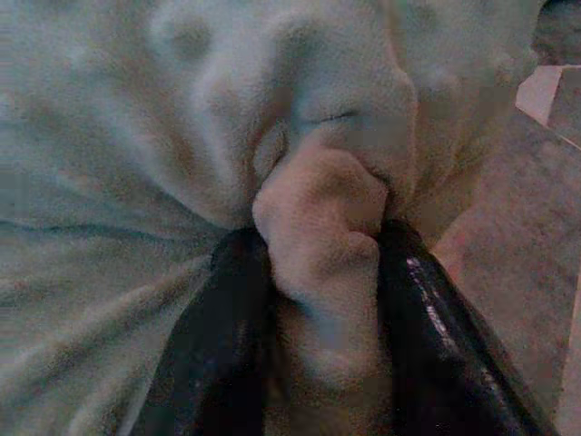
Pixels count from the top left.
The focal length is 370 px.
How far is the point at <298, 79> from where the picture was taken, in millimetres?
About 72 millimetres from the camera.
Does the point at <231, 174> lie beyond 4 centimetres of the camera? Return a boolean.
True
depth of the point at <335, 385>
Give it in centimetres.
About 6.8 centimetres.
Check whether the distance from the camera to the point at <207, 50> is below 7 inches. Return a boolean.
True
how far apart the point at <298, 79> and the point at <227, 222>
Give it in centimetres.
I get 3.6 centimetres.
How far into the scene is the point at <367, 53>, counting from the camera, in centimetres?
7.0 centimetres from the camera.
